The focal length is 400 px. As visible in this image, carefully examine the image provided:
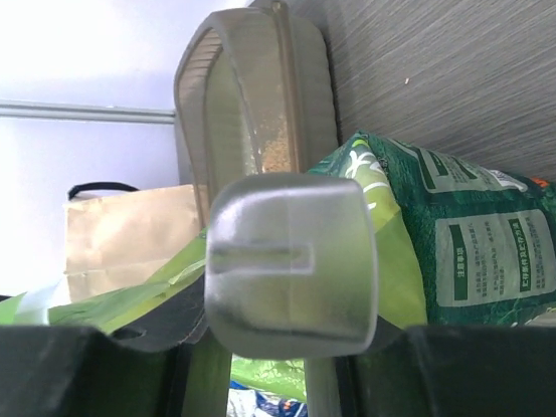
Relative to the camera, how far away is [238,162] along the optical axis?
60.9 centimetres

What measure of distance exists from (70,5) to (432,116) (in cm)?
57.6

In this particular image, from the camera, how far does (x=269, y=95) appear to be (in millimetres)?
368

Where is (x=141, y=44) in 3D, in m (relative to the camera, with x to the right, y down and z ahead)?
(-0.252, -0.302, 0.723)

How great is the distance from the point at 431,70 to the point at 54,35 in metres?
0.643

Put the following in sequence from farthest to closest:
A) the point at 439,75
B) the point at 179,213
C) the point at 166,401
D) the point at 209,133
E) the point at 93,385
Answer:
the point at 179,213 → the point at 209,133 → the point at 439,75 → the point at 166,401 → the point at 93,385

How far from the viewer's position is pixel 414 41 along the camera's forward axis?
323 millimetres

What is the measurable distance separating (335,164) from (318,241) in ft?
0.510

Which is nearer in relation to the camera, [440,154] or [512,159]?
[440,154]

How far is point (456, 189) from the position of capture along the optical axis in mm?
213

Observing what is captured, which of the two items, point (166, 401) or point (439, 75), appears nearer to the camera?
point (166, 401)

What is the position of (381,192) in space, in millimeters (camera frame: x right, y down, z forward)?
(43, -7, 163)

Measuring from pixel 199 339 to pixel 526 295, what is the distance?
0.670 ft

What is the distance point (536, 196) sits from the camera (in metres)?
0.226

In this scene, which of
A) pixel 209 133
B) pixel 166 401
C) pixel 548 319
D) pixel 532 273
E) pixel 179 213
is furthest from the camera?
pixel 179 213

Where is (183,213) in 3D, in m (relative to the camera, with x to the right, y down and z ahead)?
(-0.158, 0.009, 0.660)

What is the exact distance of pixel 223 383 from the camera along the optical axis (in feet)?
0.327

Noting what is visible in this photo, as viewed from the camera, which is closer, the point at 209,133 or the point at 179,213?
the point at 209,133

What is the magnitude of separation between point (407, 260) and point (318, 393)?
0.255ft

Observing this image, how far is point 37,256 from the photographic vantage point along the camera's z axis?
86.8 cm

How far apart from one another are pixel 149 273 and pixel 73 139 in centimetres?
50.4

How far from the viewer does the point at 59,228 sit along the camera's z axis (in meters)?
0.896

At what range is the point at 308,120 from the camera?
0.377m
